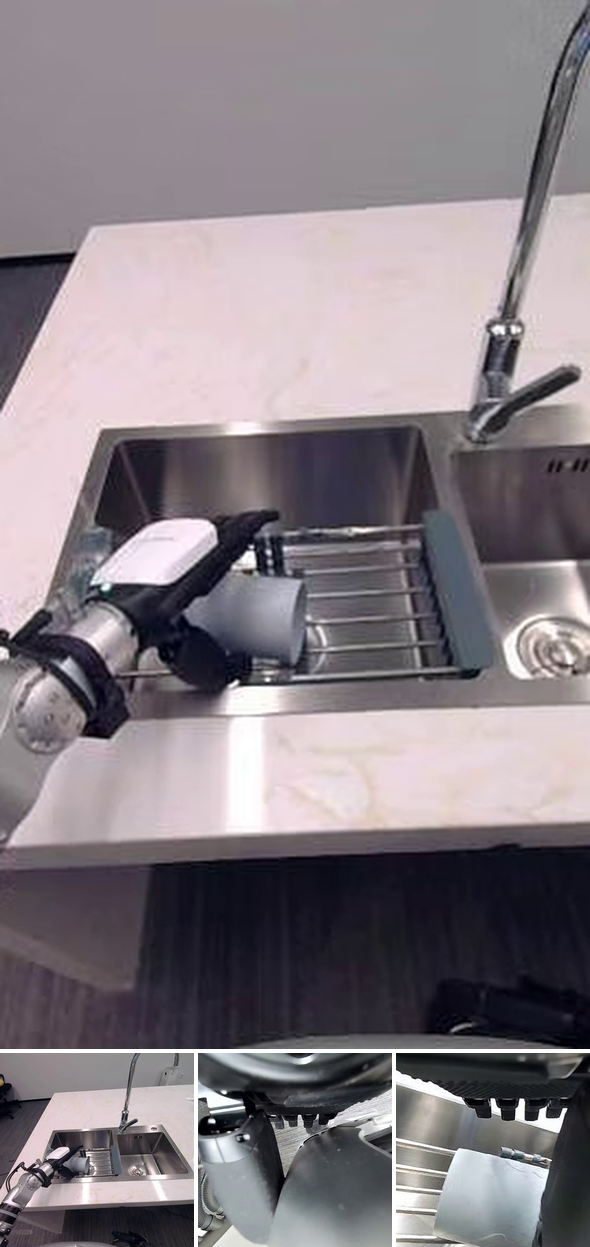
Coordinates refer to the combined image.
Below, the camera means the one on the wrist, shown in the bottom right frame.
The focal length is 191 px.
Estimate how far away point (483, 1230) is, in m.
0.140
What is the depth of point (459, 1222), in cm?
13.8
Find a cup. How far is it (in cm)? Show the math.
Pixel: (492, 1206)
Edge pixels: (480, 1246), (499, 1157)
Apparent size = √((499 - 480)² + (1246 - 1157)²) = 91 px
True size ≈ 7.2 cm
Depth = focal length × true size / apparent size = 191 × 7.2 / 91 = 15.1 cm
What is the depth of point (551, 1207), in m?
0.071
